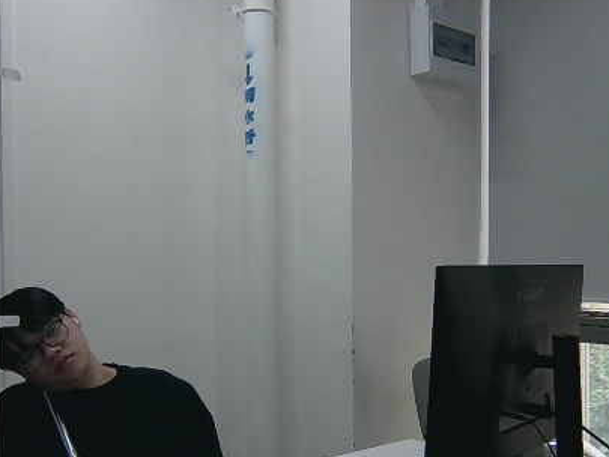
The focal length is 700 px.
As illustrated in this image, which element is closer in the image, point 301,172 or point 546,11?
point 301,172

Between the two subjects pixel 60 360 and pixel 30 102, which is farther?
pixel 30 102

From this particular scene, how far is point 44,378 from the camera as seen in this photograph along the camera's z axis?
1.47 m

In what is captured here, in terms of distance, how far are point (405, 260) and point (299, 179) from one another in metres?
0.50

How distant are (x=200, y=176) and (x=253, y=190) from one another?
0.29 metres

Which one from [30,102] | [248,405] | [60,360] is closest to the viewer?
[60,360]

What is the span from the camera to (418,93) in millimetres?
2699

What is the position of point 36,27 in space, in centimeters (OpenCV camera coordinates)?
(-94.9, -71.1, 250.8)

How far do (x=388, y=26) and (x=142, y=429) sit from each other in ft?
5.74

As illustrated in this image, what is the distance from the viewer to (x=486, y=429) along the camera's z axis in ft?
3.48

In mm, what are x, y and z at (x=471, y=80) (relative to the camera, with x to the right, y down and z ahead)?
(660, -584, 2814)

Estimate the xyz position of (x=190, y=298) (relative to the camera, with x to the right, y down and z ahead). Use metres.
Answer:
(-0.462, 0.283, 2.803)

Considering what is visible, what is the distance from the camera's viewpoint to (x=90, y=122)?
8.534 ft

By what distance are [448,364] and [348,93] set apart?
5.418ft

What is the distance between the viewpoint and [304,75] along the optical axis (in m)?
2.65

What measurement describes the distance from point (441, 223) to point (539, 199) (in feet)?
1.35

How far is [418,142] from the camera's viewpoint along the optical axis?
2685 mm

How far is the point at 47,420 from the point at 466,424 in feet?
3.05

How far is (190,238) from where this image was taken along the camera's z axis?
9.239ft

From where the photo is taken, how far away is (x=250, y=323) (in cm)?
270.9

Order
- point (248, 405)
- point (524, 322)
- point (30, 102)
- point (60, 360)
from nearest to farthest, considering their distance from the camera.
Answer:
point (524, 322)
point (60, 360)
point (30, 102)
point (248, 405)

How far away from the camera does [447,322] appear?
97.4 centimetres

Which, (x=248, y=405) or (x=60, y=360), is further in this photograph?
(x=248, y=405)
